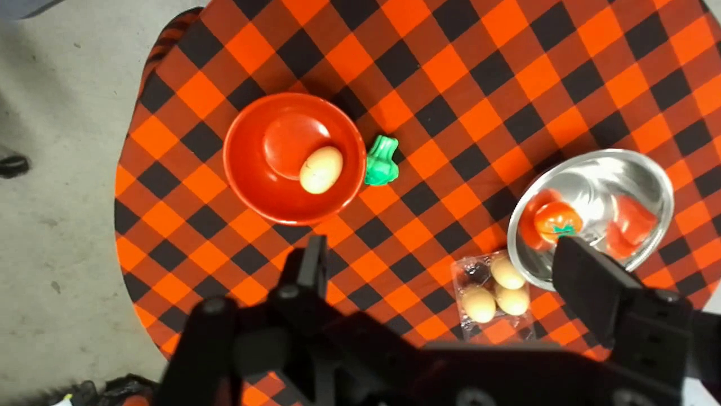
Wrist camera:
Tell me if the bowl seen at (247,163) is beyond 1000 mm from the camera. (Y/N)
N
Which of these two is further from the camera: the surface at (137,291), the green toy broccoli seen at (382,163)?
the surface at (137,291)
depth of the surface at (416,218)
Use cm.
~57.3 cm
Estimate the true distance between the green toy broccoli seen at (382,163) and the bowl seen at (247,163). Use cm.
~16.6 cm
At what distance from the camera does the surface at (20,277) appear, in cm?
~141.6 cm
